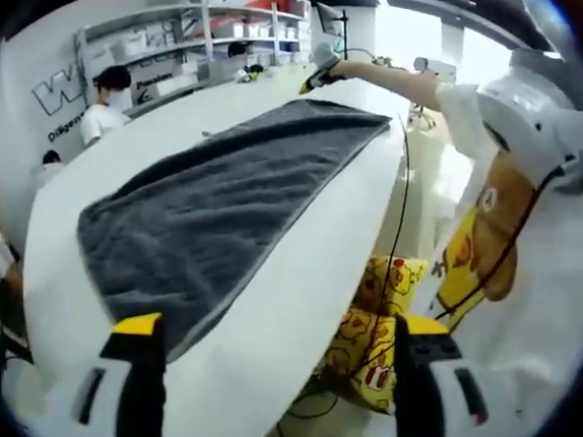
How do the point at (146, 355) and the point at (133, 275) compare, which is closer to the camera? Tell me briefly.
The point at (146, 355).
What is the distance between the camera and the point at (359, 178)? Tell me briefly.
Approximately 308mm.
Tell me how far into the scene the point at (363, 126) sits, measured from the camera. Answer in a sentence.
The point at (363, 126) sits about 453mm away.
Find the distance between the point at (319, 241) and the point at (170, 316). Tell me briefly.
About 167mm apart.
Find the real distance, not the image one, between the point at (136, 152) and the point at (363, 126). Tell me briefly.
594mm or so.
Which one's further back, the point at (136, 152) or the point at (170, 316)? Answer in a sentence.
It's the point at (136, 152).
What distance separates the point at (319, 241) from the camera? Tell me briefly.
Close to 225mm.
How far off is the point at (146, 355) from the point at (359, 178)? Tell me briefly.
Around 319mm.
